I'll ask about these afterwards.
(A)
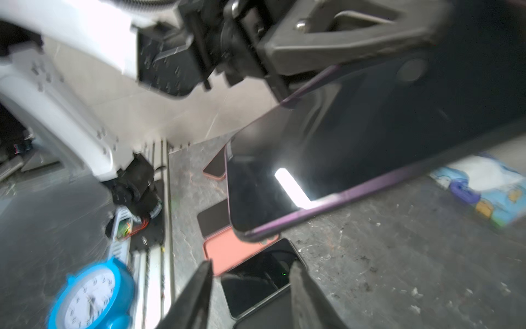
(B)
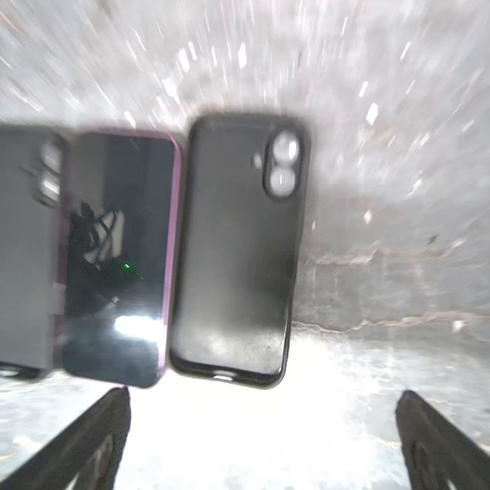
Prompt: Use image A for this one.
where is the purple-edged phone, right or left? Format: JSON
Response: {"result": "right"}

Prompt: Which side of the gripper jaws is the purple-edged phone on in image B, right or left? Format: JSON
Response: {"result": "left"}

